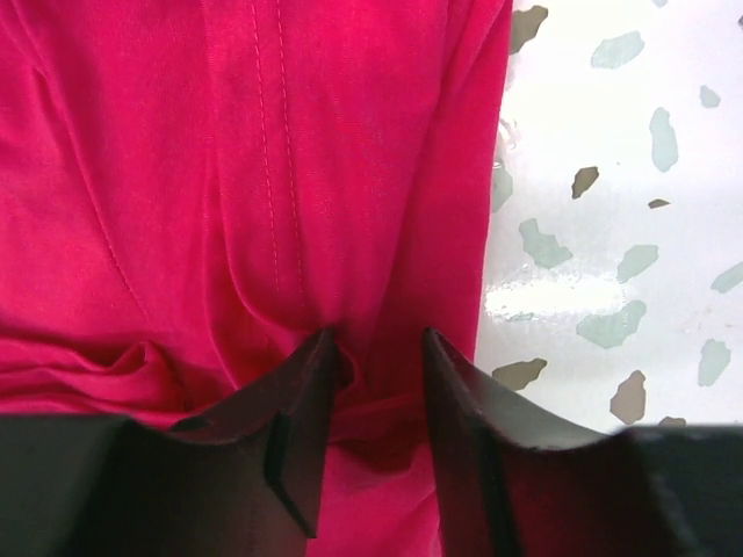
<question>Need to know: does aligning with the red cloth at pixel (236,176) require a leftward move of the jaws? Format: JSON</question>
<answer>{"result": true}</answer>
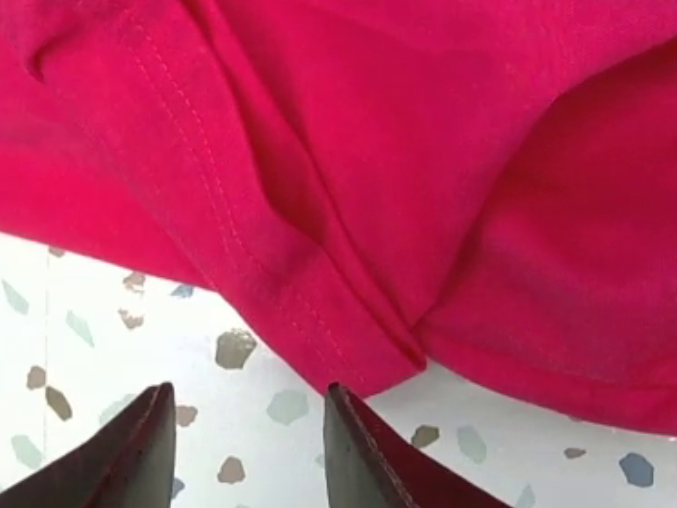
<question>Need to know: does aligning with the red cloth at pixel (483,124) require a leftward move of the jaws? Format: JSON</question>
<answer>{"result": false}</answer>
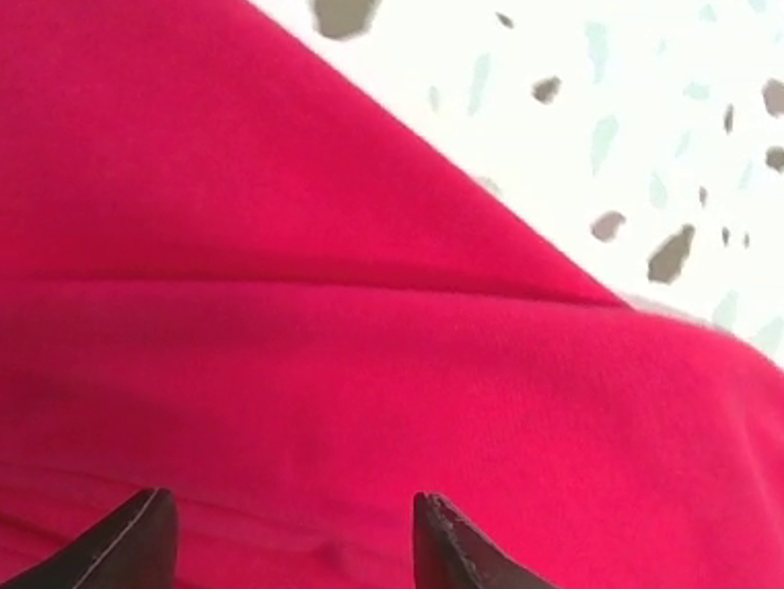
<question>Need to know: does aligning with the red cloth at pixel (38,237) require a leftward move of the jaws? Format: JSON</question>
<answer>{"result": true}</answer>
